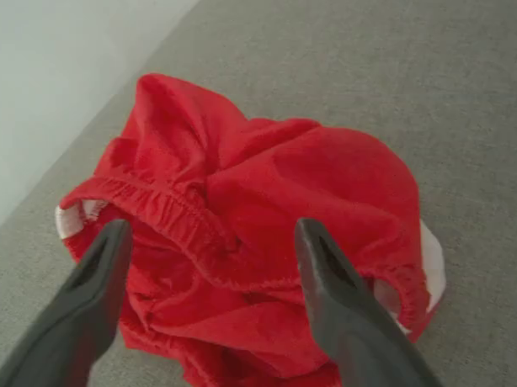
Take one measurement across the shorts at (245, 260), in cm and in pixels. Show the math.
Physical size ≈ 12.0 cm
Edges: (179, 363), (331, 127)
Apparent size = √((331 − 179)² + (363 − 127)²) = 281 px
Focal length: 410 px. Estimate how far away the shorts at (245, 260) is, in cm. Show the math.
Depth = focal length × physical size ÷ apparent size = 410 × 12.0 ÷ 281 = 17.5 cm
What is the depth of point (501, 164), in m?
0.215
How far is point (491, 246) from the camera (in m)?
0.192
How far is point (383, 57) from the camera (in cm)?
29.0
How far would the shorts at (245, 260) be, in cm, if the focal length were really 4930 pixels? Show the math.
Depth = focal length × physical size ÷ apparent size = 4930 × 12.0 ÷ 281 = 210.5 cm
